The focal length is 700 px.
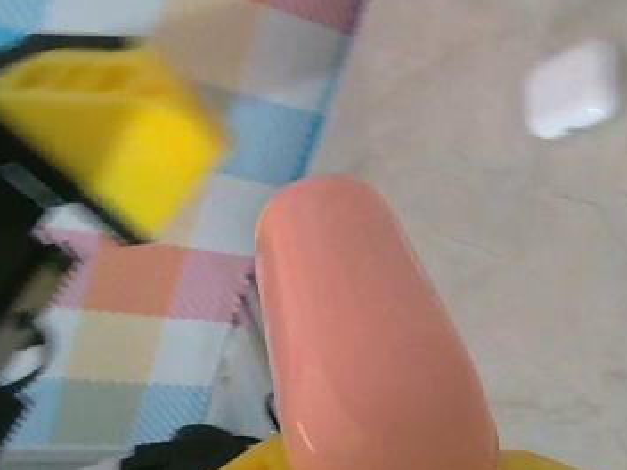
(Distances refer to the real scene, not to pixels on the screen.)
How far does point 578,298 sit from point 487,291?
7.4cm

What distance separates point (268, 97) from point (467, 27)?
0.277 m

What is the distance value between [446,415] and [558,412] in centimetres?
30.6

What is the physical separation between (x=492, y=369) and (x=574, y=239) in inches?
3.65

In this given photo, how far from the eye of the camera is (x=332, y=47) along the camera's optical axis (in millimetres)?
707

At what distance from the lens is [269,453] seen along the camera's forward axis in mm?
87

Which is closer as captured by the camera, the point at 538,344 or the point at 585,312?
the point at 585,312

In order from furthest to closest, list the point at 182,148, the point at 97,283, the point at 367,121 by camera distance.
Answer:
the point at 97,283, the point at 367,121, the point at 182,148

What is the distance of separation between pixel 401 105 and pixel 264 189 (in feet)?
0.810

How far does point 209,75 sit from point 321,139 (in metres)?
0.123

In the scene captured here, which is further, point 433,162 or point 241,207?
point 241,207

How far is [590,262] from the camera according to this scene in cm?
34.0

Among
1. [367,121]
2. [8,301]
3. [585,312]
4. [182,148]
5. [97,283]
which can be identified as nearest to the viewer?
[182,148]

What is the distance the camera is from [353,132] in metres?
0.614

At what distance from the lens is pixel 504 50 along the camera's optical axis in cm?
43.5

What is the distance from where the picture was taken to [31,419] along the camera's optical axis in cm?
78.6

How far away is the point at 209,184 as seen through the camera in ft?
2.401

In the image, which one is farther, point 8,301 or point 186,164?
point 8,301

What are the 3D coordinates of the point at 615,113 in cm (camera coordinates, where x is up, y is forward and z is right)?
(6.2, 34.0, 15.4)

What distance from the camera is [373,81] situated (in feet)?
1.962

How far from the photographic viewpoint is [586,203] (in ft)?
1.144

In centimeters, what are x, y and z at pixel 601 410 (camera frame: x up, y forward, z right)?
(-8.3, 31.8, 13.6)

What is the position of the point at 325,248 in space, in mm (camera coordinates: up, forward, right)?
(-2, 87, 2)
